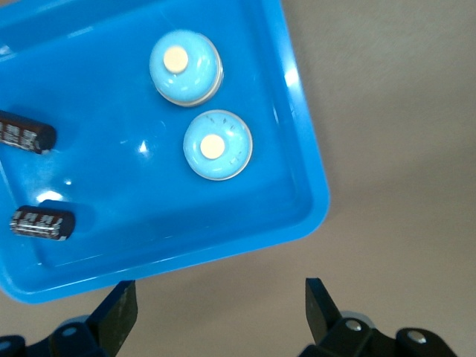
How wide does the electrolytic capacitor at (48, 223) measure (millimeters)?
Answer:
roughly 27 mm
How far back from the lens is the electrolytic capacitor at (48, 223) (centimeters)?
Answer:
roughly 27.1 cm
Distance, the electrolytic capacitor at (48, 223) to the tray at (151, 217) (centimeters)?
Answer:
roughly 9.4 cm
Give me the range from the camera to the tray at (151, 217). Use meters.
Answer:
roughly 0.295 m
